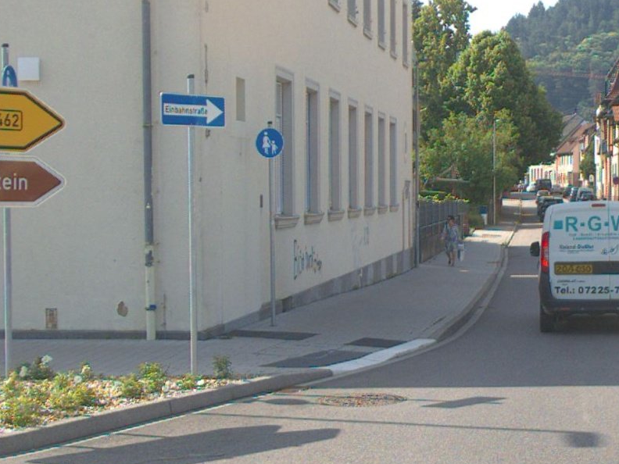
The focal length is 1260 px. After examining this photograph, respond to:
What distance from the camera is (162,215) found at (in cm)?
1623

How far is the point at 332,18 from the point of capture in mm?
25254

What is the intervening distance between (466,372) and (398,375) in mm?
740

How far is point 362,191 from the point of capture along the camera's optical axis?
2894 centimetres

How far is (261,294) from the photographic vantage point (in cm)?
1911

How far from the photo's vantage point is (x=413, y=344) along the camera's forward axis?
630 inches

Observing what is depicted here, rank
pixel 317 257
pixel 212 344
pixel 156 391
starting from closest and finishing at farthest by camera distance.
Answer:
1. pixel 156 391
2. pixel 212 344
3. pixel 317 257

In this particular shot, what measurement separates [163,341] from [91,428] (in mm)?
6123

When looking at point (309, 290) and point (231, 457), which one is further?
point (309, 290)

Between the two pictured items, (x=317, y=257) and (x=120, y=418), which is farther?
(x=317, y=257)

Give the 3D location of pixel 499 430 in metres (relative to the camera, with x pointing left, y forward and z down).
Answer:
(-1.39, 9.17, 1.39)

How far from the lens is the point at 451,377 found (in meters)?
12.6

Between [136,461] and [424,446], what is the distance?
1932 millimetres

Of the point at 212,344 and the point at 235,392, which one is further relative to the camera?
the point at 212,344

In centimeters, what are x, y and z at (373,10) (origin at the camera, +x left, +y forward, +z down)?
(-157, 3103, -519)

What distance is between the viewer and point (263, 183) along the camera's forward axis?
62.9 feet

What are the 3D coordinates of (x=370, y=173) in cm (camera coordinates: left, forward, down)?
(-150, 3092, -136)

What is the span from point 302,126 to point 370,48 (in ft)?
28.7

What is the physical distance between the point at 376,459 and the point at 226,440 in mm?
1426

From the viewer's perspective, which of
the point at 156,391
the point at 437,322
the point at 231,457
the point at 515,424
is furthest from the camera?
the point at 437,322

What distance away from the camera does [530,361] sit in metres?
14.0

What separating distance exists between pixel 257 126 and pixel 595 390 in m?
8.59

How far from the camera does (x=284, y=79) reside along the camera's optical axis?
21.0 meters
